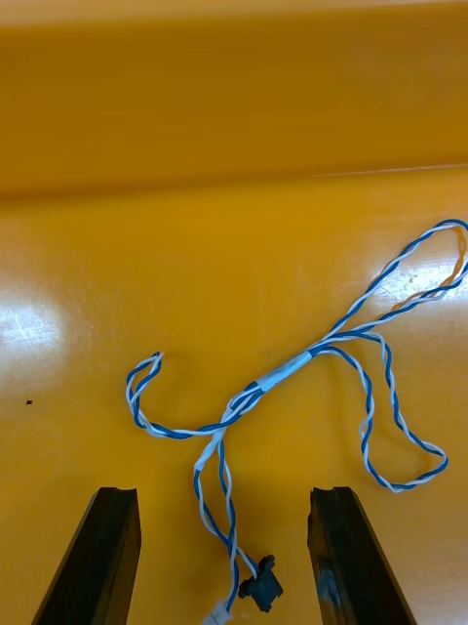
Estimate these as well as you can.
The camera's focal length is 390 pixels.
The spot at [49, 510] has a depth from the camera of 5 inches.
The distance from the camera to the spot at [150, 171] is 5 inches.
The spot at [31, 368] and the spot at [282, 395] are 3 inches apart.
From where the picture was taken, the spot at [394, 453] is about 5 inches away.
